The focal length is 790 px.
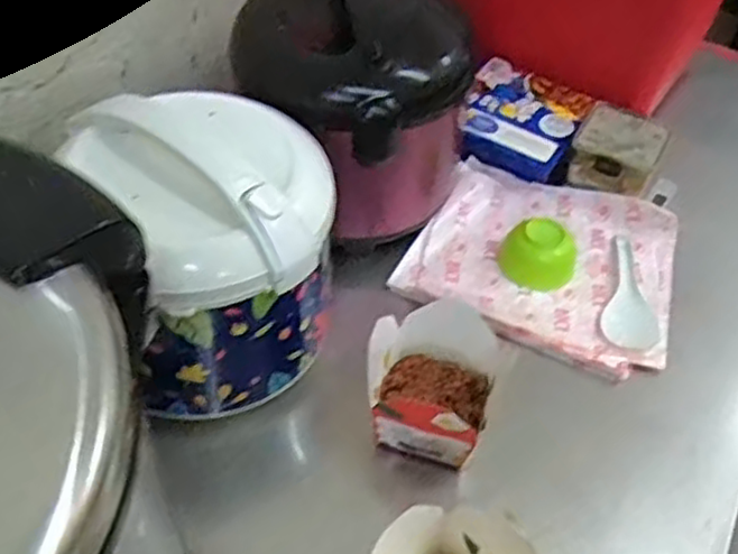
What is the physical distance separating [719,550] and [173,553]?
0.475m

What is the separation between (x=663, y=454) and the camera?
788 millimetres

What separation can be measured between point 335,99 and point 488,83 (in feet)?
1.103

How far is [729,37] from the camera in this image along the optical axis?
2.149 meters

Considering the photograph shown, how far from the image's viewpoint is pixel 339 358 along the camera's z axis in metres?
0.902

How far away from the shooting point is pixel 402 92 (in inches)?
31.88

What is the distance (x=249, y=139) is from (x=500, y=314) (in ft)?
1.155

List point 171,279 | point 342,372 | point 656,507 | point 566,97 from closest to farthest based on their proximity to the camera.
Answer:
point 171,279, point 656,507, point 342,372, point 566,97

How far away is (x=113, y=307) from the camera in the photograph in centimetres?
45.0

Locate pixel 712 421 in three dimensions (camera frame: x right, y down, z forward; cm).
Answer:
(35.1, 14.7, 80.8)

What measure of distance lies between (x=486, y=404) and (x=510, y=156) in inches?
14.08

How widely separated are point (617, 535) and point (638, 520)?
0.088 ft

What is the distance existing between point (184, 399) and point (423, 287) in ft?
0.980

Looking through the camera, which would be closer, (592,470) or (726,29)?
(592,470)

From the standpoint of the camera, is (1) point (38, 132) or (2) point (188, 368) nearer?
(2) point (188, 368)

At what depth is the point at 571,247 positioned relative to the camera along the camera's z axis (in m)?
0.916

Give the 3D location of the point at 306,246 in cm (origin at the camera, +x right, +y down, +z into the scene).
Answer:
(-5.1, -2.5, 64.9)

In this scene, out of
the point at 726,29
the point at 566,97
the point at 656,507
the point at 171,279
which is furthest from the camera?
the point at 726,29

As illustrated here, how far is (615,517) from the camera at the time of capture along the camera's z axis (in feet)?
2.466

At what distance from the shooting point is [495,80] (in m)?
1.063

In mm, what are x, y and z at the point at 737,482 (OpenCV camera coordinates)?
(348, 194, 747)

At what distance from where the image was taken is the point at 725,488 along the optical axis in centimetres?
75.0

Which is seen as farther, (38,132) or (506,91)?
(506,91)
